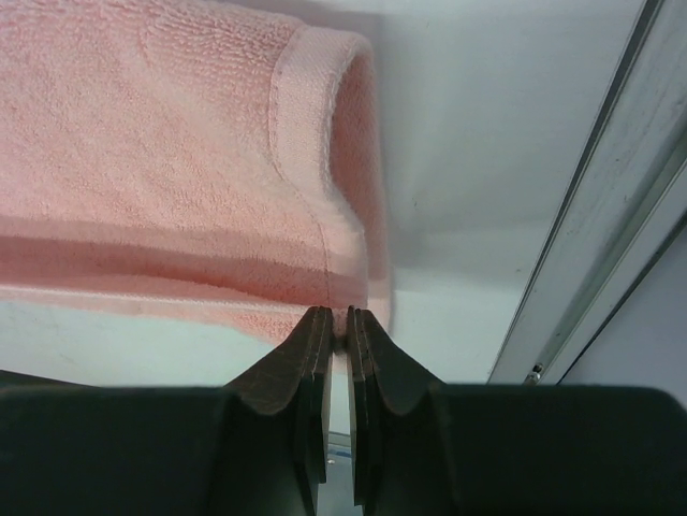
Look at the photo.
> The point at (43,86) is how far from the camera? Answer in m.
0.142 m
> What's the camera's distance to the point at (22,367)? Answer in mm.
417 mm
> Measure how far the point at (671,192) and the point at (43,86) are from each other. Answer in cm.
21.3 cm
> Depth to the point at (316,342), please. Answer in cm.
10.3 cm
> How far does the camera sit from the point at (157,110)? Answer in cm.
13.7 cm
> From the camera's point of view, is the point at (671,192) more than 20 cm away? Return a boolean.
false
